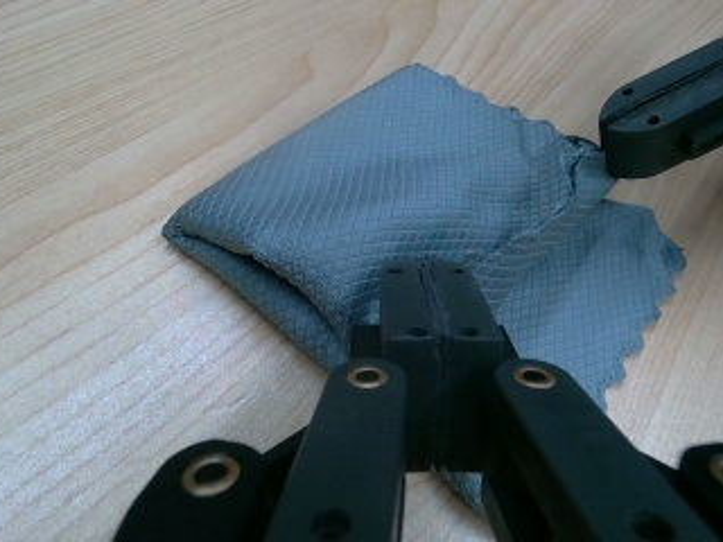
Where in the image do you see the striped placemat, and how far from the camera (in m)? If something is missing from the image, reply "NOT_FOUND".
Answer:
NOT_FOUND
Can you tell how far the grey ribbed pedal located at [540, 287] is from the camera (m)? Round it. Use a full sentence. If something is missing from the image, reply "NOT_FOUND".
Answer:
NOT_FOUND
Estimate the true distance between pixel [651, 163] and pixel [312, 287]. Answer in m. Round it. Tell me briefly.
Answer:
Straight-line distance, pixel [651, 163] to pixel [312, 287]: 0.11 meters.
Where in the image do you see the cloth, and how far from the camera (in m)? If something is missing from the image, reply "NOT_FOUND".
Answer:
[392, 193], 0.13 meters
How far from pixel [141, 398] is pixel [667, 287] (m)? Round it. Use a full sentence.
Answer:
Pixel [141, 398] lies at a distance from pixel [667, 287] of about 0.17 meters.
